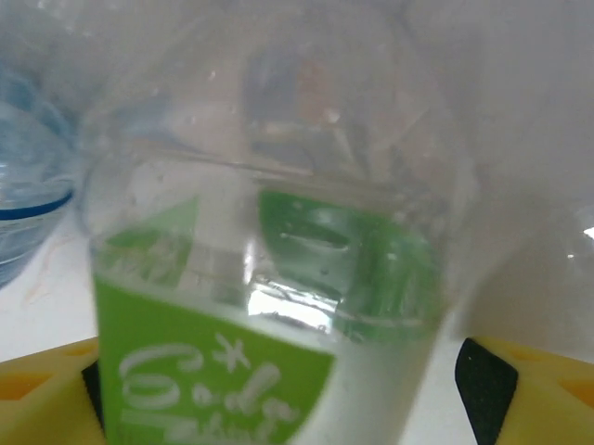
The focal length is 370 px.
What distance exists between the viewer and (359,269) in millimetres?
89

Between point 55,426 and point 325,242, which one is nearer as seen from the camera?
point 55,426

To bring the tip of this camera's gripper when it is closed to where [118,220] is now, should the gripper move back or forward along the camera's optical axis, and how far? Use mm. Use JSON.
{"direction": "forward", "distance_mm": 18}

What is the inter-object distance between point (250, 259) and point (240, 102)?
0.129 feet

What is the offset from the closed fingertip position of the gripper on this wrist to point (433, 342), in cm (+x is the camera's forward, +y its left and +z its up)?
(0.5, -3.6, 0.1)

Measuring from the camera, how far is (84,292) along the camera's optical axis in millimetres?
129

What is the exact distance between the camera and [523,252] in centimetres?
8.4

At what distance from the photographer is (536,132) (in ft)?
0.249

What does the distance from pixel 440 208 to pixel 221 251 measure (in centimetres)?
5.4

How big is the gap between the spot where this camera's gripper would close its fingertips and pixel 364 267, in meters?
0.028

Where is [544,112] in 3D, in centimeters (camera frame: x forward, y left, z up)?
(7.4, -5.1, 2.3)

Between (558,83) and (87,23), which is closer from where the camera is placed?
(558,83)

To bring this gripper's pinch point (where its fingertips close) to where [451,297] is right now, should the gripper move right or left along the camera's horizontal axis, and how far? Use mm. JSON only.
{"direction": "right", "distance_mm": 39}

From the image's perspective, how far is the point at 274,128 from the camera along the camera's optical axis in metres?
0.091

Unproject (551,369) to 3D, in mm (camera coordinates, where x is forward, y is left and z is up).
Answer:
(72, -51, -29)

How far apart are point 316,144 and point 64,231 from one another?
3.62 inches

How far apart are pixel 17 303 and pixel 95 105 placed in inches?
3.66

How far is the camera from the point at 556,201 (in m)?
0.079

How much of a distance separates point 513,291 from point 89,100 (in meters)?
0.122

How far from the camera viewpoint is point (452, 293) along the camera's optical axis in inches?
3.64

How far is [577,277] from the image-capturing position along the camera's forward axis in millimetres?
83

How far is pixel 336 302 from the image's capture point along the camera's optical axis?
0.090 m

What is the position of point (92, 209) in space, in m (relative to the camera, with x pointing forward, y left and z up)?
(0.115, 0.064, 0.004)

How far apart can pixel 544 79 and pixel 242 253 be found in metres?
0.076
